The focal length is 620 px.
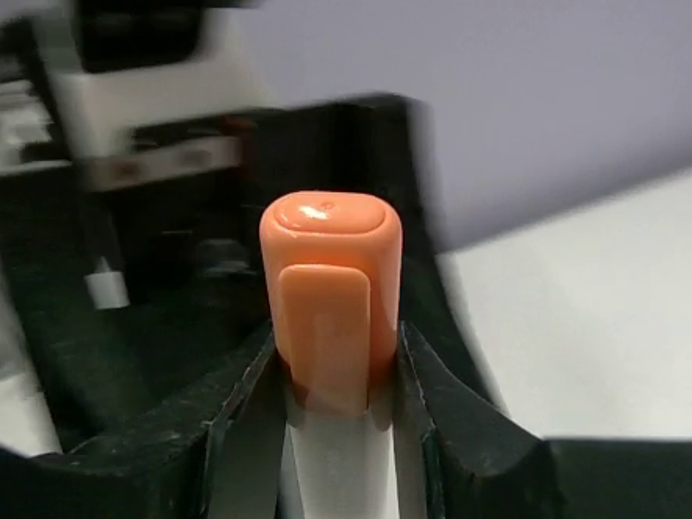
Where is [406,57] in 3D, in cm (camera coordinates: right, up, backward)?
(7.0, 23.3, -70.2)

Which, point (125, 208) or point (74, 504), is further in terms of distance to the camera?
point (125, 208)

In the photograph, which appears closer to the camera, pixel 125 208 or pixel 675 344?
pixel 125 208

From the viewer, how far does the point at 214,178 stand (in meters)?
0.201

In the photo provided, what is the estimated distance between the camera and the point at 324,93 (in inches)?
27.67

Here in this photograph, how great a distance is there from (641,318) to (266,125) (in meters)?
0.533

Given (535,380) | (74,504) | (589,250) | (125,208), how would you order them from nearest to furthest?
(74,504)
(125,208)
(535,380)
(589,250)

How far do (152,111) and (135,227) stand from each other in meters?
0.037

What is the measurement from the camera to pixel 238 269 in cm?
20.9

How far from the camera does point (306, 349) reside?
11.2 centimetres

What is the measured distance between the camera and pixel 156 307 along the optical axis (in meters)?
0.197

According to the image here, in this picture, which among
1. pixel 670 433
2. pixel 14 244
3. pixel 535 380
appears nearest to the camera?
pixel 14 244

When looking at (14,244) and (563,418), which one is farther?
(563,418)

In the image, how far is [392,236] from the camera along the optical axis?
0.102 metres

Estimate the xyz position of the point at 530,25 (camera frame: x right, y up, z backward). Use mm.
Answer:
(217, 275, -711)

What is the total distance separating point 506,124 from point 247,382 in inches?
28.53

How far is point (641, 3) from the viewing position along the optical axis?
724mm

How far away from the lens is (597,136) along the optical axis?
0.800m

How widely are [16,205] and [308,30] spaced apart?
0.563 metres

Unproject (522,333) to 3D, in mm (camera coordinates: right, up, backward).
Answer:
(184, -77, -636)

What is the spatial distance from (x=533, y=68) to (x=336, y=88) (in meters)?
0.244

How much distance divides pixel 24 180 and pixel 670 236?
2.324 ft

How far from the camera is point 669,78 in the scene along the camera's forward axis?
2.557ft
